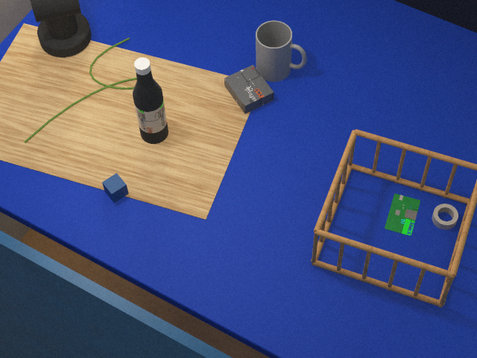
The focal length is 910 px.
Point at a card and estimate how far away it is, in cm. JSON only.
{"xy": [402, 214], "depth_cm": 182.4}
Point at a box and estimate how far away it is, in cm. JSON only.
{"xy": [249, 89], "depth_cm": 196.2}
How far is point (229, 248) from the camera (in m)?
1.79
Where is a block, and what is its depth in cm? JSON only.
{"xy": [115, 188], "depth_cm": 183.0}
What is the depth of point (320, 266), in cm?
175.7
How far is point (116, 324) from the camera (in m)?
1.54
